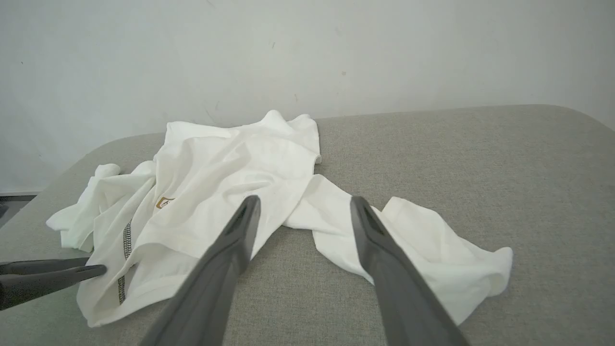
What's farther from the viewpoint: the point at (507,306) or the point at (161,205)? the point at (161,205)
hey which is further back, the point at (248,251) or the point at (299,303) the point at (299,303)
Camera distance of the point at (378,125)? 42.7 cm
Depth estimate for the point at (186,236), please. 27.3 cm
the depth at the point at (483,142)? 34.3 cm
